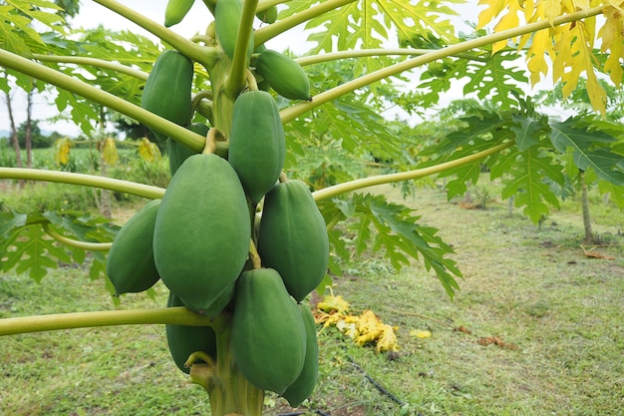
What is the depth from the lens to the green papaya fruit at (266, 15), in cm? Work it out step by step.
Edges: (256, 15), (277, 15)
Real size across the view: about 6.0 cm
Size in the image = 277 - 256 = 21 px
Focal length: about 480 px
Depth = focal length * real size / size in the image = 480 * 6.0 / 21 = 137.1 cm
